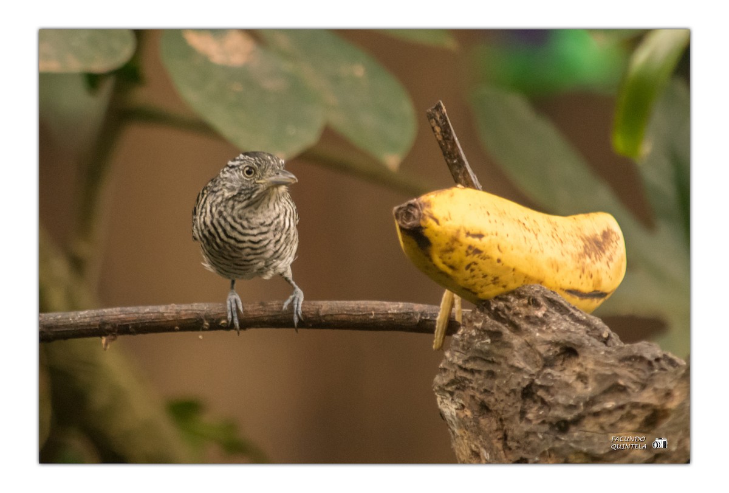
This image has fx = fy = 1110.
Measured from the camera, the thin twig at (249, 318) is 64.8 cm away.
Pixel (406, 174) is more remote from the camera than pixel (479, 370) by 19.8 cm.
Between the banana at (511, 245) and pixel (681, 75), the lens is nearest to the banana at (511, 245).
The distance between the lens and pixel (370, 255) is 74.5 cm.
